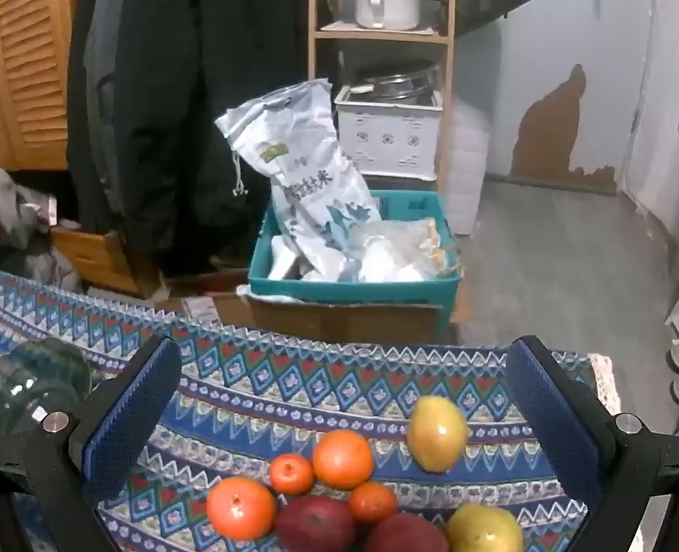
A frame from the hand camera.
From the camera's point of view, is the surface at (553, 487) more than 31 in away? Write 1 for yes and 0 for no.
0

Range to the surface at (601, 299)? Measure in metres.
1.045 m

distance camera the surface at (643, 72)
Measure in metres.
1.142 m

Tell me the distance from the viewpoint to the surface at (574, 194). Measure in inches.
60.7 in

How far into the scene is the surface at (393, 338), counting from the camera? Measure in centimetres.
70.9 cm

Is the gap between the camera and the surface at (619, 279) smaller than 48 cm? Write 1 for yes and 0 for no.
0

